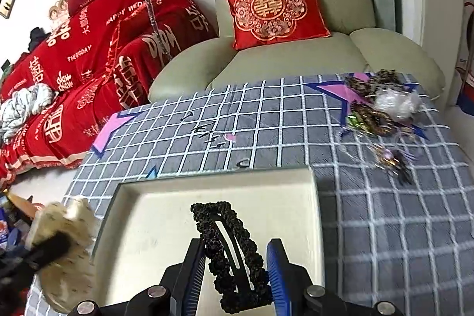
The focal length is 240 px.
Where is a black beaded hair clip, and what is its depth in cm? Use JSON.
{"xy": [229, 256], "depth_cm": 12.1}
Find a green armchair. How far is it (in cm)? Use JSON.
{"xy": [342, 2], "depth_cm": 73.7}
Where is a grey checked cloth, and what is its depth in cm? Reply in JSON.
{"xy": [397, 232], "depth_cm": 22.5}
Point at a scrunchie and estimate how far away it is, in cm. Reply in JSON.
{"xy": [81, 247], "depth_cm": 15.5}
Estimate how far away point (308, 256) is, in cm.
24.3
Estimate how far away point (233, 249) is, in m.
0.122
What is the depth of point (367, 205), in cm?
25.5
